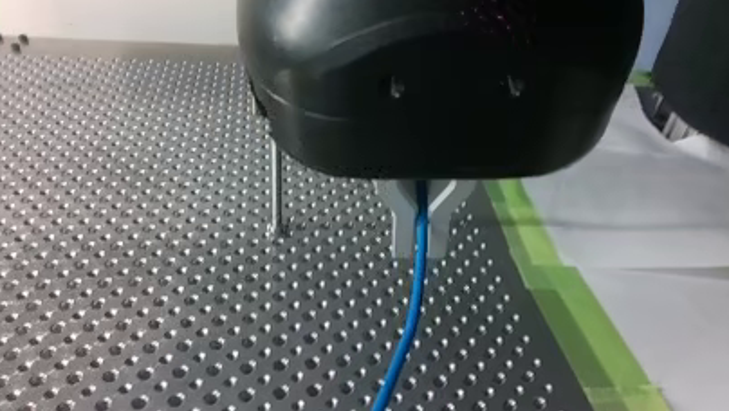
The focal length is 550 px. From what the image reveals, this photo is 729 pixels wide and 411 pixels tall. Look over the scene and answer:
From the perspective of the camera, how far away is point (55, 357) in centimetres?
33.6

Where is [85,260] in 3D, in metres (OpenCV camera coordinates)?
(-0.204, 0.040, 0.406)

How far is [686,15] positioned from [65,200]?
0.804 meters

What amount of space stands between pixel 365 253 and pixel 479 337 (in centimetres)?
11.4

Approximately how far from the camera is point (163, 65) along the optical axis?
0.688 m

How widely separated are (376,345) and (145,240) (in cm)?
20.0

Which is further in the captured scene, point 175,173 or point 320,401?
point 175,173

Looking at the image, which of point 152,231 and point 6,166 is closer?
point 152,231

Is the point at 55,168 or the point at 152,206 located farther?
the point at 55,168

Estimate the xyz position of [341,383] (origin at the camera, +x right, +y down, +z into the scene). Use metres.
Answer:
(-0.014, 0.111, 0.340)

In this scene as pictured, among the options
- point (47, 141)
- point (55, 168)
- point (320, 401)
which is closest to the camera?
point (320, 401)

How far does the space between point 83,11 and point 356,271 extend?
742mm

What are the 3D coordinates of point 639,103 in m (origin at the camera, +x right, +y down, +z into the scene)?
(0.402, -0.149, 0.801)

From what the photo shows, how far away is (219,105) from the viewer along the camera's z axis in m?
0.621

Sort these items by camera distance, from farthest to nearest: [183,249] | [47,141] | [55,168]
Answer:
[47,141]
[55,168]
[183,249]

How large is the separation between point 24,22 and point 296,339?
763 millimetres

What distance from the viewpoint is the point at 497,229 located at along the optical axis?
48.4cm

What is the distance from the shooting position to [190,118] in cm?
59.2

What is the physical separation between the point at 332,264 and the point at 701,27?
626 millimetres

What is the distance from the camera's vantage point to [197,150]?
0.540 m

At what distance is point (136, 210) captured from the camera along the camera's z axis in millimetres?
457

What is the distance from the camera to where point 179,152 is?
0.535 m

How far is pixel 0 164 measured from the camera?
1.609ft
